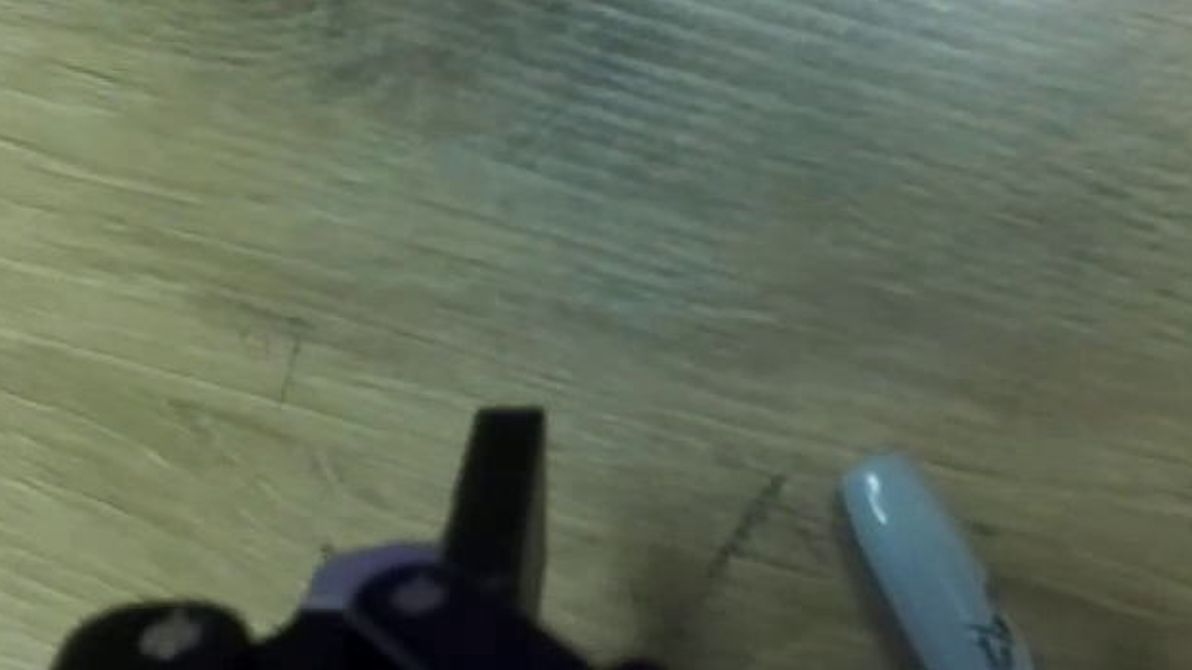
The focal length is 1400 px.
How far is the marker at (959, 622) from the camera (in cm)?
20.9
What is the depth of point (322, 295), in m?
0.247
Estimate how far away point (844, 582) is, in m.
0.235
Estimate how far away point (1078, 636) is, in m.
0.231
